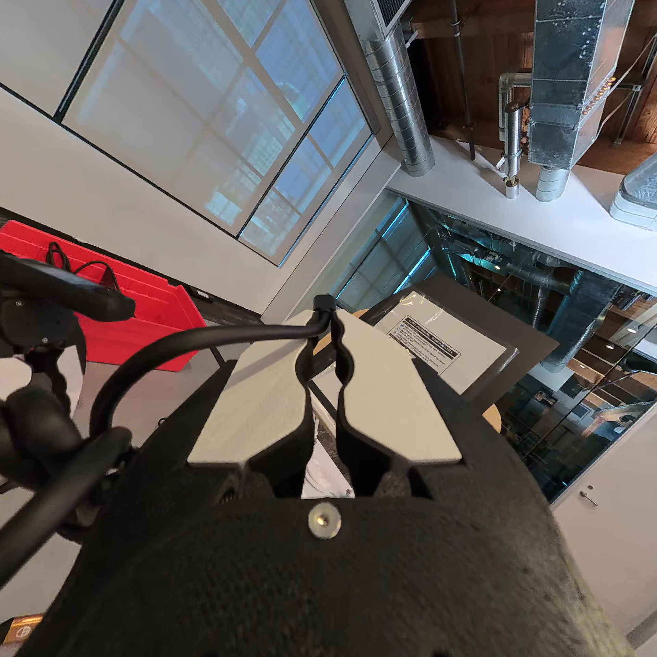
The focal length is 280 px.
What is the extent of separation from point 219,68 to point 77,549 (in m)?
3.125

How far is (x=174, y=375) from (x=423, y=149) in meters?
3.433

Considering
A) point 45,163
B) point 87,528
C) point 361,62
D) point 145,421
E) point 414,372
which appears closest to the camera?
point 87,528

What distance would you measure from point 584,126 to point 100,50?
3224mm

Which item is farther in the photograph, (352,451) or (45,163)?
(45,163)

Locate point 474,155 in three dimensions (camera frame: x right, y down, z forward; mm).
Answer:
(1519, -1808, 2875)

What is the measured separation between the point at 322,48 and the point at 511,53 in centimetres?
164.7

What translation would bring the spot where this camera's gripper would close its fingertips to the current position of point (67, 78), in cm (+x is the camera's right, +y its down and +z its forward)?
(-171.3, -163.6, 166.4)

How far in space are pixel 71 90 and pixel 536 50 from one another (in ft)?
9.493

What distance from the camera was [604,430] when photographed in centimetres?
356.6

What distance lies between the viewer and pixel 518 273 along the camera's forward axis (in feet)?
13.041

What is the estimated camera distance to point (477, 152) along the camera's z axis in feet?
9.750

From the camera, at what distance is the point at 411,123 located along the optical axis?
2715mm

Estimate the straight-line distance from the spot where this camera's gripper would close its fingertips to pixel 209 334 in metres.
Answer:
0.081

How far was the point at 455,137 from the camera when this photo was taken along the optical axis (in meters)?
3.144

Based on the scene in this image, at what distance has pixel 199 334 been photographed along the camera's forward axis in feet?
0.228

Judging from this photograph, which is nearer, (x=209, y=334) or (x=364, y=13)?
(x=209, y=334)

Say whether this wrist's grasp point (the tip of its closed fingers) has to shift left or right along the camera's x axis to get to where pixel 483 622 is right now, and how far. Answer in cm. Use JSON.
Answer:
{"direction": "right", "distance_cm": 2.3}

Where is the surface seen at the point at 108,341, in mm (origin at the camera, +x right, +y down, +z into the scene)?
(-341, 20, 427)

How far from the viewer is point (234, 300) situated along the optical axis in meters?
3.507

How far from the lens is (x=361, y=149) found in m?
3.447

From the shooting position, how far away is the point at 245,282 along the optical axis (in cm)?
347.0

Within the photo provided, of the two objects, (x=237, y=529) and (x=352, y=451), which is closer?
(x=237, y=529)

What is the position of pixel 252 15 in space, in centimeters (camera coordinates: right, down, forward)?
(-60.4, -247.3, 217.6)

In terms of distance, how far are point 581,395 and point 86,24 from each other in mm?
7118

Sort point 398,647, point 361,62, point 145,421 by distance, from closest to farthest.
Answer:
point 398,647
point 145,421
point 361,62

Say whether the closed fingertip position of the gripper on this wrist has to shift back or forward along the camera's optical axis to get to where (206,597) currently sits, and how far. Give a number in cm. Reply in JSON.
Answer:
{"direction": "back", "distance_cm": 10.4}
